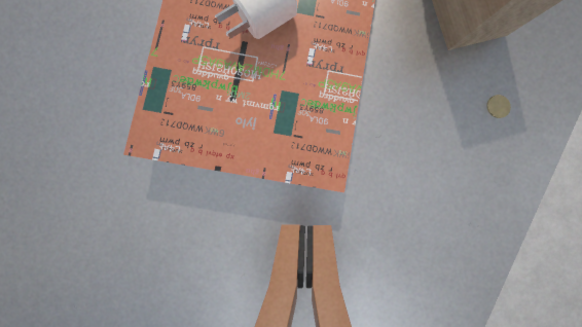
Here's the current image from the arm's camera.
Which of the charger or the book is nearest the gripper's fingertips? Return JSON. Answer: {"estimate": "book"}
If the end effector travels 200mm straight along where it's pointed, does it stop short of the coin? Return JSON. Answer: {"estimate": false}
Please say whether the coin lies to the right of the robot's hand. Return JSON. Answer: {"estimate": true}
